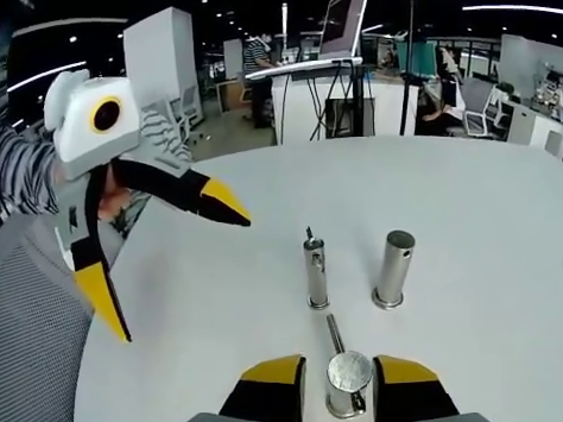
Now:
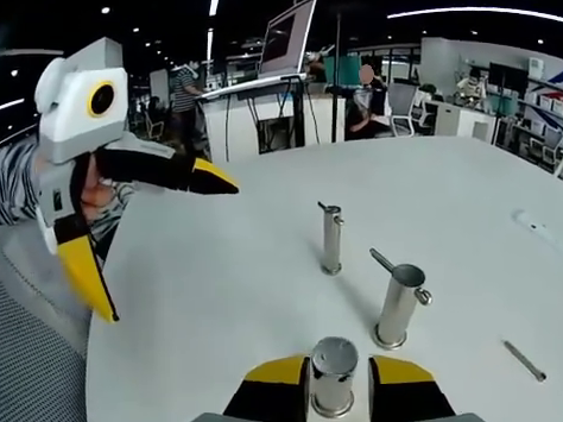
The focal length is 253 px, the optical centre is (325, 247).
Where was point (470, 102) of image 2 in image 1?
[547, 109]
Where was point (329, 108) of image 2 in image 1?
[400, 95]
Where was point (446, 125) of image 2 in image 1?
[520, 129]
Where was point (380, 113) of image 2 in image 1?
[454, 106]
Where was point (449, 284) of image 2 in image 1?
[449, 351]
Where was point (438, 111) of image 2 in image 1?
[514, 113]
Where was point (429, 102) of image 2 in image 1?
[505, 102]
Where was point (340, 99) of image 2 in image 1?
[412, 87]
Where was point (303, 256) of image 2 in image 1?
[296, 278]
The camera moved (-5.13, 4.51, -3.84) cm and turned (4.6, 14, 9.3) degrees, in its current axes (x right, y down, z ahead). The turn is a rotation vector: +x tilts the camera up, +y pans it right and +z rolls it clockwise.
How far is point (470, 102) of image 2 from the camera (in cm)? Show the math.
Same point in image 1: (547, 109)
Lens distortion: too large to triangulate
Estimated depth ≈ 331.9 cm
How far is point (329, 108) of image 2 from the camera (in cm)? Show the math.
Same point in image 1: (400, 95)
Lens distortion: too large to triangulate
Estimated depth ≈ 183.6 cm
